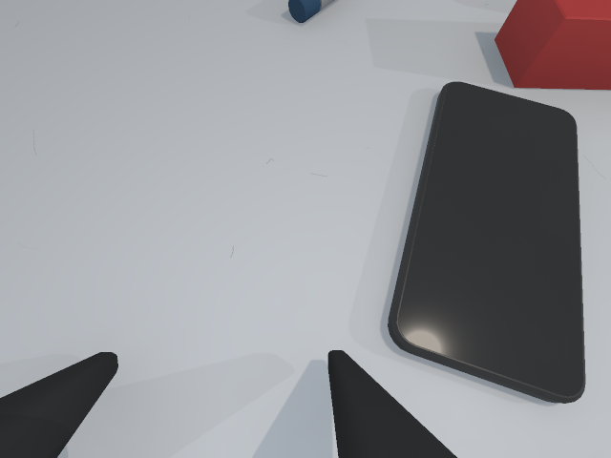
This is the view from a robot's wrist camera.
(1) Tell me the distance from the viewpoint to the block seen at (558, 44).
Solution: 16.8 cm
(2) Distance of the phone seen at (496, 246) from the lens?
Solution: 13.8 cm
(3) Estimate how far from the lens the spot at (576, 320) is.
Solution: 12.6 cm
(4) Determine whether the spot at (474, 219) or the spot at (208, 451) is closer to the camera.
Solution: the spot at (208, 451)
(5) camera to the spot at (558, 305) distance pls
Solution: 12.8 cm
